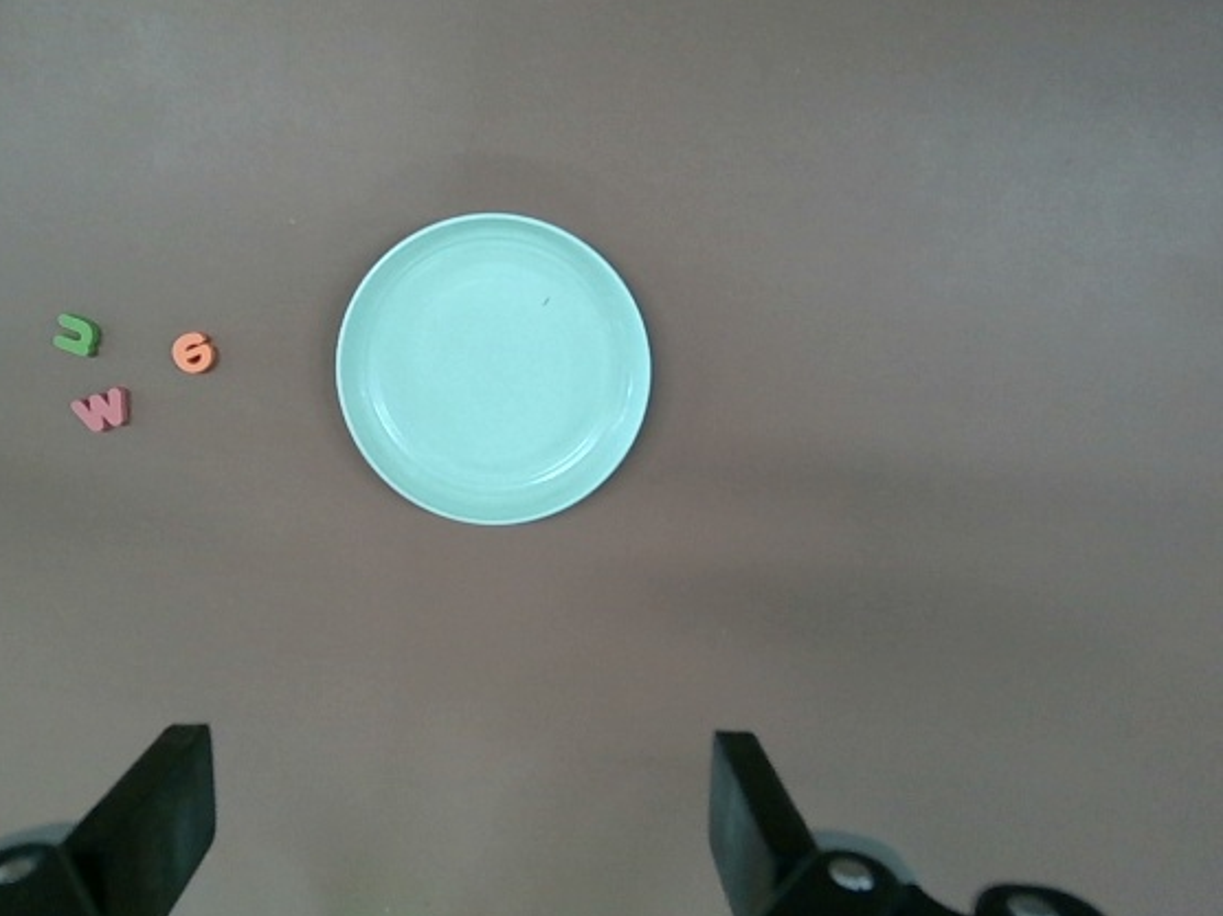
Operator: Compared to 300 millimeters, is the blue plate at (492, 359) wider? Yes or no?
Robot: No.
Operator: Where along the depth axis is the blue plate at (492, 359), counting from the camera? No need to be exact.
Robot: It's roughly 56 centimeters from the lens.
